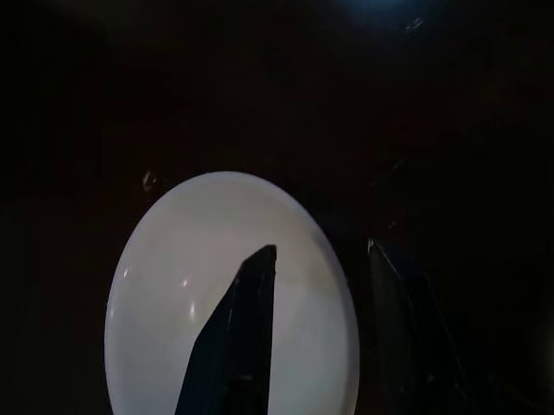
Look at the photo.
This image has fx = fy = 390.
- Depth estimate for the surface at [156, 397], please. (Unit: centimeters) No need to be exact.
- From the viewpoint of this photo, the surface at [156, 397] is 19cm away.
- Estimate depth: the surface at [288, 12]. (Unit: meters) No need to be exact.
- From the lens, the surface at [288, 12] is about 0.19m away.
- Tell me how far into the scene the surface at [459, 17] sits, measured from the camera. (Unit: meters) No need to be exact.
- The surface at [459, 17] is at a depth of 0.15m.
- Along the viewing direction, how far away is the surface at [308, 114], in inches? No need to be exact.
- The distance from the camera to the surface at [308, 114] is 7in.
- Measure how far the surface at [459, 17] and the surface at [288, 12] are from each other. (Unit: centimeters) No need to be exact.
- The straight-line distance between the surface at [459, 17] and the surface at [288, 12] is 8cm.
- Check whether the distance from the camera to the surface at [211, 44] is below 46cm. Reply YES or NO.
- YES
